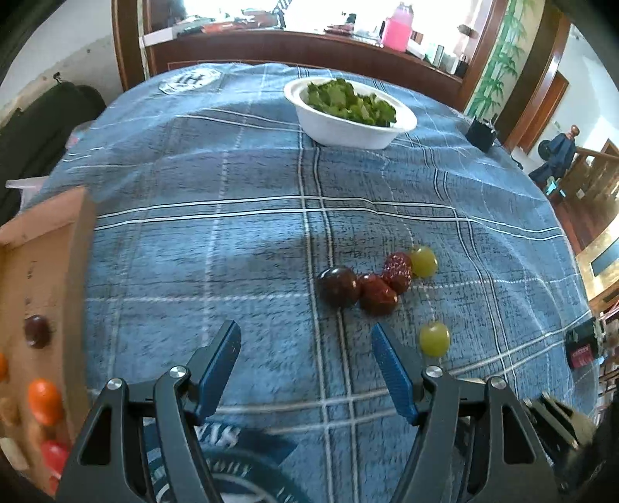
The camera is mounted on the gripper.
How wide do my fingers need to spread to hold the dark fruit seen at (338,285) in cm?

2.3cm

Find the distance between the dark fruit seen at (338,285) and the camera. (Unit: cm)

13.7cm

